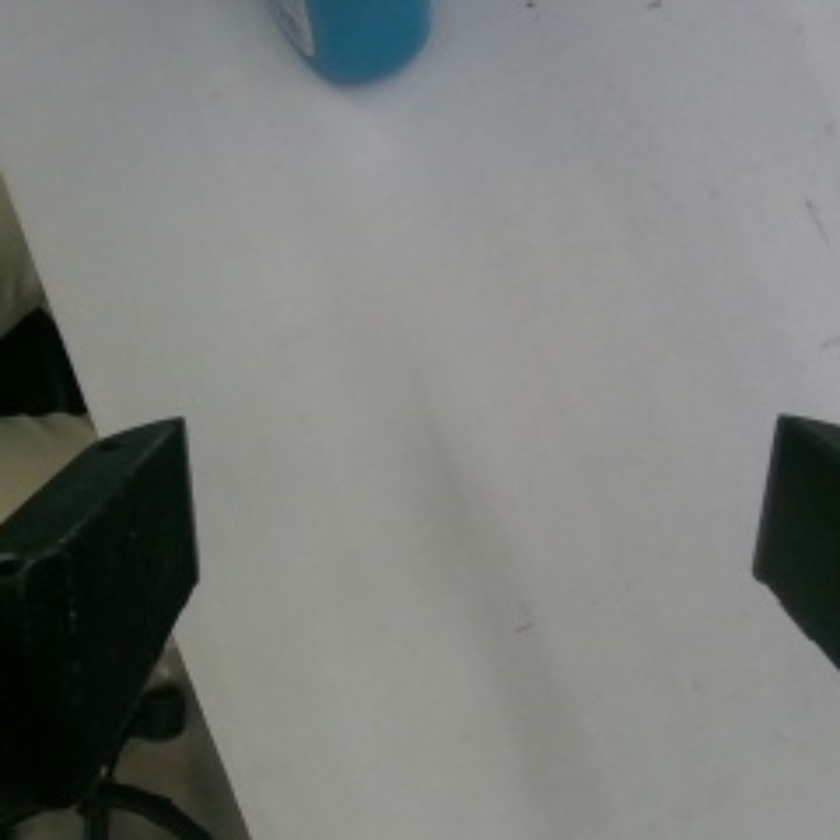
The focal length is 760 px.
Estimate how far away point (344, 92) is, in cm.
25.4
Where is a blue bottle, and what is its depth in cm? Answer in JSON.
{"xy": [355, 36], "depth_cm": 22.7}
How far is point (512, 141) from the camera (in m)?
0.250
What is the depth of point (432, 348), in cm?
24.2
